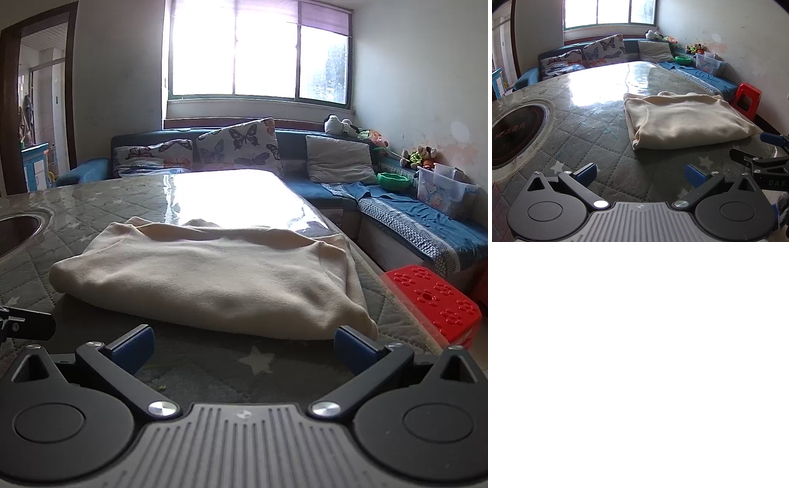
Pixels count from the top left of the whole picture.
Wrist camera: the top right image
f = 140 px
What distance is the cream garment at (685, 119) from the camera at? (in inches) ~9.4 in
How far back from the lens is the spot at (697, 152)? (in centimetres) ~20.8 cm
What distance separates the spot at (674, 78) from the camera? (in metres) ~0.481 m
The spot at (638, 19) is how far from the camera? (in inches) ~91.8 in
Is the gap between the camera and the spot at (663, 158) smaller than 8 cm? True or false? False
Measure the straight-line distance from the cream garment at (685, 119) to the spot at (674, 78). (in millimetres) ~304 mm
